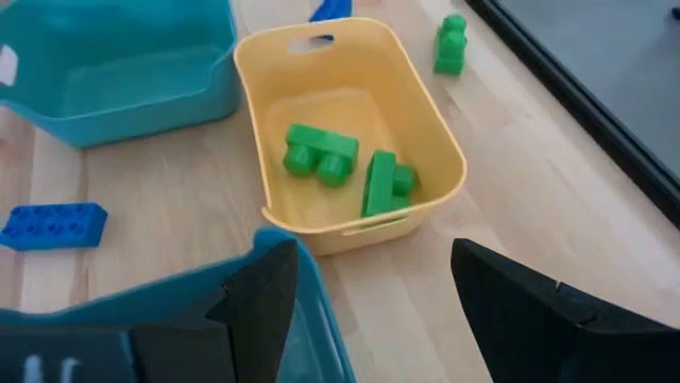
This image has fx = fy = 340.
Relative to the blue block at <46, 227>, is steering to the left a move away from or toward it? Toward
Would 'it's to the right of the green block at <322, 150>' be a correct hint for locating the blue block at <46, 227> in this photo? No
